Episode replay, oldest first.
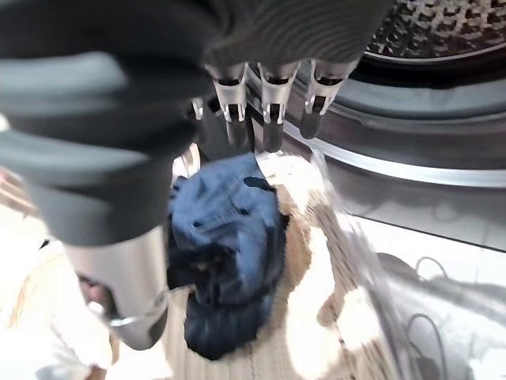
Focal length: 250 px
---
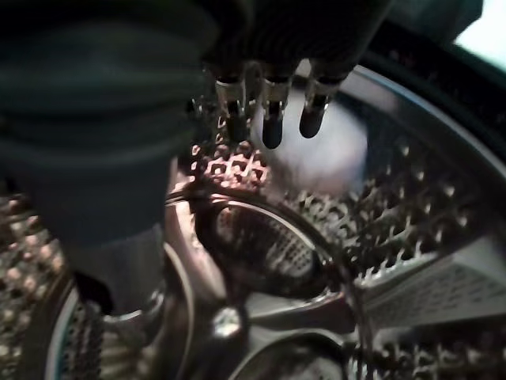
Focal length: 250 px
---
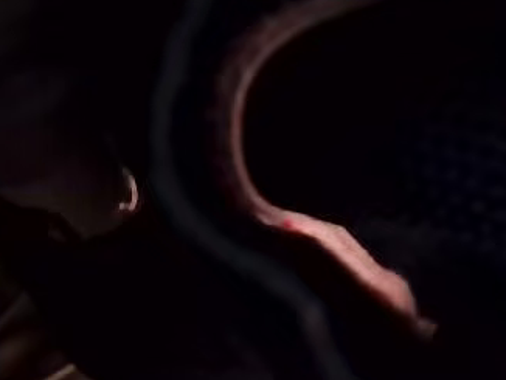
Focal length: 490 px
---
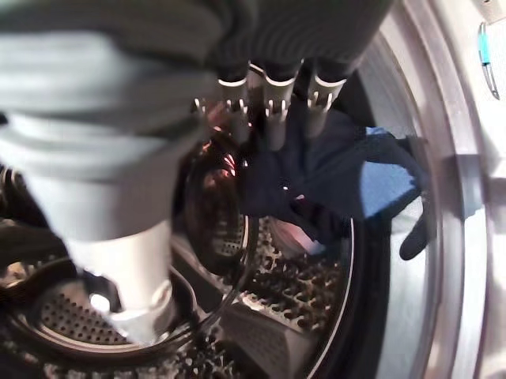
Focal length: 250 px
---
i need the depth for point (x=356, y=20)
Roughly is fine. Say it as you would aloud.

six centimetres

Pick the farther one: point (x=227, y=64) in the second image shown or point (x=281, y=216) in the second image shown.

point (x=281, y=216) in the second image shown

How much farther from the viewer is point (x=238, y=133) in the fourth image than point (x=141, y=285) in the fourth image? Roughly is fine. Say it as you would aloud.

eleven centimetres

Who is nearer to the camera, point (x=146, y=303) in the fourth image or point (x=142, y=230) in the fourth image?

point (x=142, y=230) in the fourth image

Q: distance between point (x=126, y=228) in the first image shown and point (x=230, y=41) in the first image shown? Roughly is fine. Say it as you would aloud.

six centimetres

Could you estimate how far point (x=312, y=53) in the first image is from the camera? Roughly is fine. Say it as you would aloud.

eight centimetres

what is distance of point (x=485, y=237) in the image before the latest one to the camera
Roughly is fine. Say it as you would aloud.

ten centimetres

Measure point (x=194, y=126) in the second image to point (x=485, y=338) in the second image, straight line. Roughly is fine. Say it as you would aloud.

twenty-seven centimetres

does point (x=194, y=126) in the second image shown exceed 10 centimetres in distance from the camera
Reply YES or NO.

NO

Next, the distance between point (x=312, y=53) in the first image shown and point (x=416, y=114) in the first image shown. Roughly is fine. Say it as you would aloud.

twenty-eight centimetres

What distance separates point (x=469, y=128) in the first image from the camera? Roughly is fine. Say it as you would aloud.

twenty-six centimetres

